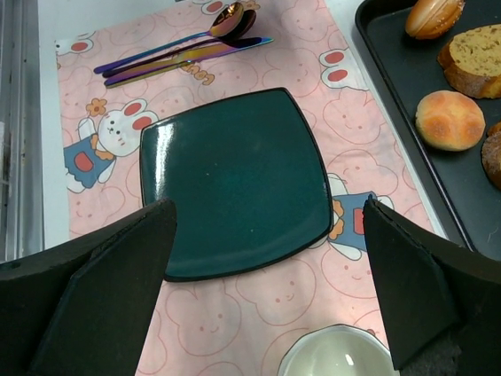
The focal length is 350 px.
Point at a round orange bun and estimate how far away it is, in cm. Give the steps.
Position in the image: (451, 119)
Edges: (415, 115), (485, 126)
Size in the image = √((485 − 415)² + (126 − 115)²) = 71 px
True size ≈ 6.7 cm
Depth = focal length × true size ÷ size in the image = 350 × 6.7 ÷ 71 = 33.0 cm
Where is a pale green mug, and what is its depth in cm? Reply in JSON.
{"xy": [337, 355], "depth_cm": 21.5}
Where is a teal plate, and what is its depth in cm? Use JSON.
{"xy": [235, 181], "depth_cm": 35.6}
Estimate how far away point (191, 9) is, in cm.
46.8
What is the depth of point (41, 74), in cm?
45.5
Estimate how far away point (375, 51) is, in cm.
38.9
